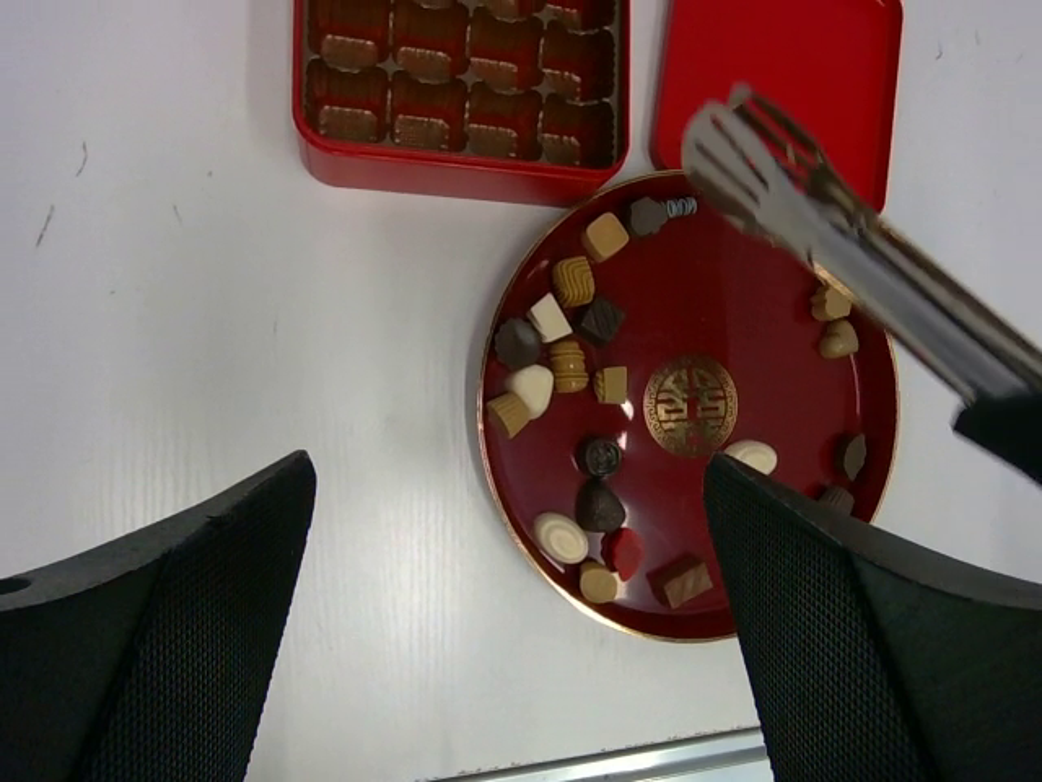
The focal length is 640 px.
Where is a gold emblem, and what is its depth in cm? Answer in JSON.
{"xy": [692, 395], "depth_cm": 43.1}
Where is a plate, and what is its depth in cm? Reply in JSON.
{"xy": [722, 329], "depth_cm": 43.8}
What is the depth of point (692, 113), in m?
0.436
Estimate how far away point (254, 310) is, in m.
0.364
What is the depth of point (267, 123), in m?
0.368
